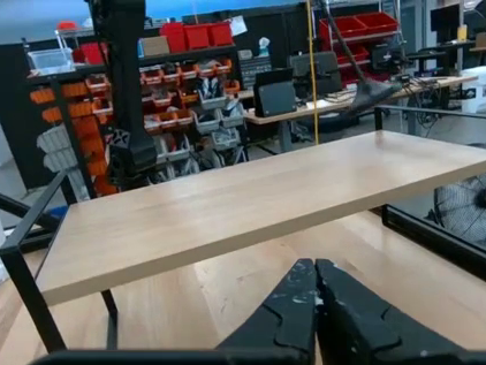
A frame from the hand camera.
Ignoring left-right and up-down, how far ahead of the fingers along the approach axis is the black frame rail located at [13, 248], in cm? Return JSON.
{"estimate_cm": 10.0}
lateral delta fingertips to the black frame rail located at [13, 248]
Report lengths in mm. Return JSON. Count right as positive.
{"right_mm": -166}
